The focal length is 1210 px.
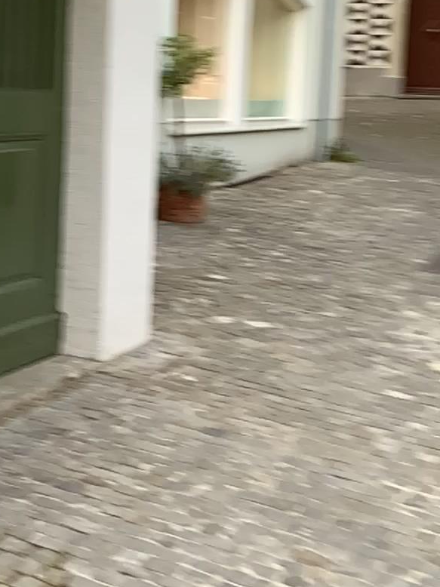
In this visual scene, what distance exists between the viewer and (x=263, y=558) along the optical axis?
3260 millimetres

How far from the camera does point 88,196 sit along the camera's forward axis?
4785 mm

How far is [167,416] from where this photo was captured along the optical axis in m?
4.33

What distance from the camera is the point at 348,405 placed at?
4709 millimetres

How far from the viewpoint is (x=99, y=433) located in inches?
160

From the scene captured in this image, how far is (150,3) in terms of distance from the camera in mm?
4843

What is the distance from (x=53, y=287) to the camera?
191 inches
